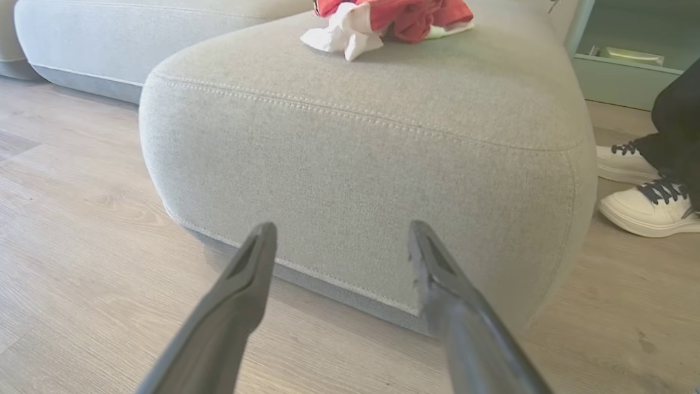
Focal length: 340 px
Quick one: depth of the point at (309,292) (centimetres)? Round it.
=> Somewhere near 56 centimetres.
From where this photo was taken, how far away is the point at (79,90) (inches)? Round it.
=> Somewhere near 46 inches.
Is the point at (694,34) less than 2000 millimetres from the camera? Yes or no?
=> yes
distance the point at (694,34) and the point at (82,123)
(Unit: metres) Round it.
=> Estimated: 2.23 metres.
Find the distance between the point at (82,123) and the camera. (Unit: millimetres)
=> Its depth is about 1024 millimetres.
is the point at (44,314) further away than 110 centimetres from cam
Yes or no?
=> no
